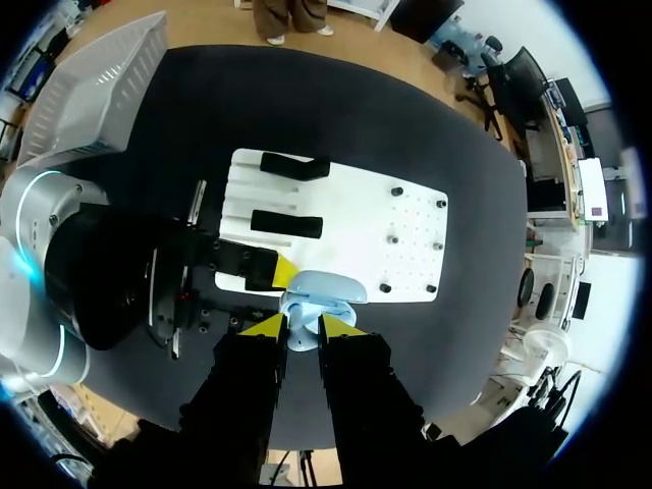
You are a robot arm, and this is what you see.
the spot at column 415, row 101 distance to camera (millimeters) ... 269
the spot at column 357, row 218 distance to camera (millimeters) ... 246
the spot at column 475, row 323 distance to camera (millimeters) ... 308
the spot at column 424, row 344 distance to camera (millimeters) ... 282
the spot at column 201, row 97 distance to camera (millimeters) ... 211
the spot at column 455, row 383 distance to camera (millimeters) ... 312
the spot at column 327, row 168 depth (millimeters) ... 200
